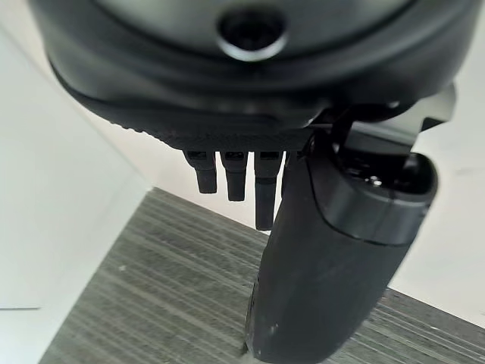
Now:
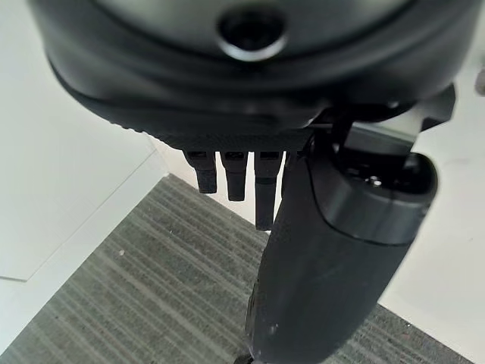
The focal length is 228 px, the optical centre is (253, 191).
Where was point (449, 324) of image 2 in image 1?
[415, 281]
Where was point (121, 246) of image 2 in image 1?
[120, 261]
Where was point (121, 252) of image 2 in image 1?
[122, 268]
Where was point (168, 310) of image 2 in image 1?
[176, 312]
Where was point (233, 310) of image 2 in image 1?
[234, 302]
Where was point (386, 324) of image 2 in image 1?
hidden
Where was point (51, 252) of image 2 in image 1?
[56, 280]
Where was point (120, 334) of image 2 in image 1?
[136, 341]
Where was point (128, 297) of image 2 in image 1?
[137, 307]
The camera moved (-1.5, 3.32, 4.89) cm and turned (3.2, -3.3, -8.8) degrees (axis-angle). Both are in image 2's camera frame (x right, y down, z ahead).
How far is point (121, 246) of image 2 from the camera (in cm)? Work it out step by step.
Same point in image 1: (120, 261)
Lens distortion: small
Corrected for the turn = (120, 261) rotated by (-3.2, 3.3, 8.8) degrees = (125, 253)
Shift in y = 253 - 246 = 7 px, too small to triangulate
Estimated depth ≈ 56.8 cm
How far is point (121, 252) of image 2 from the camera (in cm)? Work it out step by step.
Same point in image 1: (122, 268)
Lens distortion: small
Corrected for the turn = (122, 268) rotated by (-3.2, 3.3, 8.8) degrees = (126, 260)
Shift in y = 260 - 252 = 8 px, too small to triangulate
Estimated depth ≈ 56.1 cm
